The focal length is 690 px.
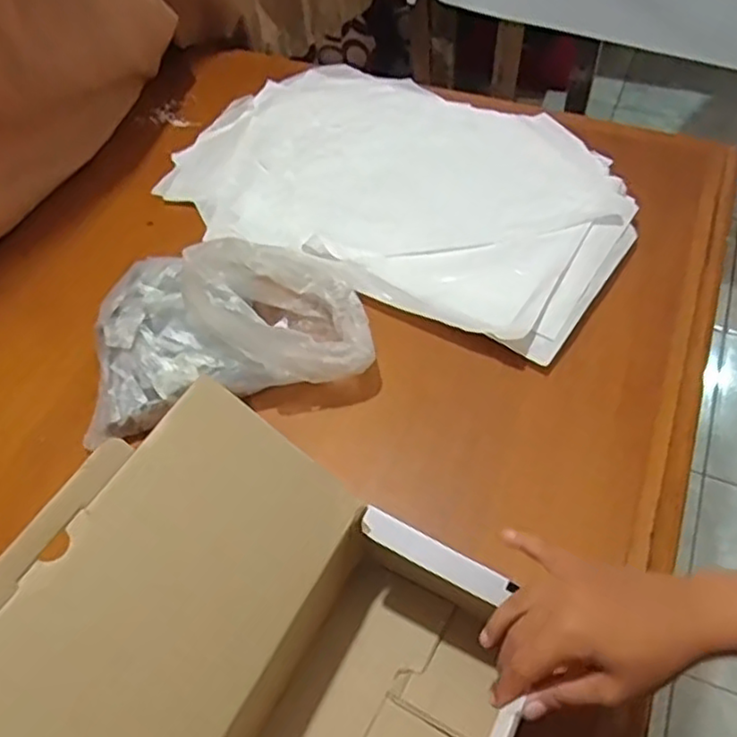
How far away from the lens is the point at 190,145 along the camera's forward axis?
2.964ft

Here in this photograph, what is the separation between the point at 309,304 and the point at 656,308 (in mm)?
352

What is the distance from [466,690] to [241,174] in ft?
1.958

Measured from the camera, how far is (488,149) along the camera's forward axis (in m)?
0.850

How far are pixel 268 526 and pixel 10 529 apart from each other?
0.290 metres

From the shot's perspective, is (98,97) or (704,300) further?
(98,97)

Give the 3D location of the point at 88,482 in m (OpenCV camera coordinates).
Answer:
(-0.162, 0.066, 0.399)

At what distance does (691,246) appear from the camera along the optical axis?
0.756 meters

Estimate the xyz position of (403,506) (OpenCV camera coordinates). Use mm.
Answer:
(32, 126, 628)

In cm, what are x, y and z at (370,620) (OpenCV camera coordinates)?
(0.2, 19.6, 53.8)

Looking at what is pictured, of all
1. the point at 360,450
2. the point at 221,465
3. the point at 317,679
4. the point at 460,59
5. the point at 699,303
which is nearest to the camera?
the point at 221,465

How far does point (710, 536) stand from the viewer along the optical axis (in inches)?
53.83

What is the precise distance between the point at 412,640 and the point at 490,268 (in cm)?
37.1

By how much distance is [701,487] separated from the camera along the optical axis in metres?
1.398

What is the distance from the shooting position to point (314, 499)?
47.9 cm

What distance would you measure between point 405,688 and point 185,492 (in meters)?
0.219

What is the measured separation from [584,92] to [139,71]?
120.7cm

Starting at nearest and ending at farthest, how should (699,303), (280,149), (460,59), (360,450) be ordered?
1. (360,450)
2. (699,303)
3. (280,149)
4. (460,59)

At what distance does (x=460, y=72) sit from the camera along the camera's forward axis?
1.835 m

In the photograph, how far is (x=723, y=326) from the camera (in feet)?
5.447

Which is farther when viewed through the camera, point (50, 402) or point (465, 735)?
point (50, 402)

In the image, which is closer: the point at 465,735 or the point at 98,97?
the point at 465,735

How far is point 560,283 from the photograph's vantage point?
27.06 inches
